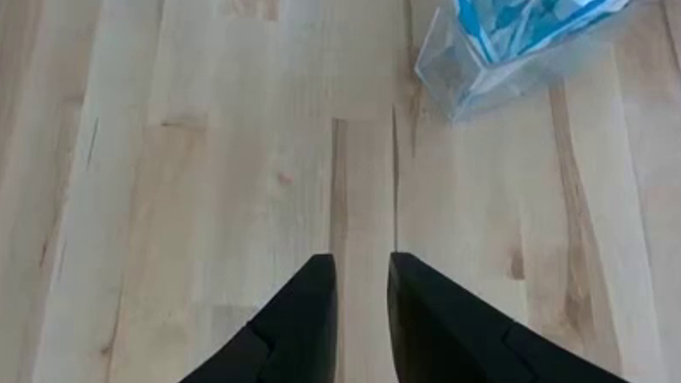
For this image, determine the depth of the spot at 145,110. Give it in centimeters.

The spot at 145,110 sits about 39.0 centimeters away.

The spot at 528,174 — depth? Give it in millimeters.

About 402 millimeters.

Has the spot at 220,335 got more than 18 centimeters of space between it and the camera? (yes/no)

Yes

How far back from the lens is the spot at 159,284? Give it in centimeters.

It's roughly 35.3 centimeters from the lens.

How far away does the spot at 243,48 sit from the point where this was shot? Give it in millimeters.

The camera is 413 millimeters from the spot at 243,48.

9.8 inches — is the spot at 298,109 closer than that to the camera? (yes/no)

No

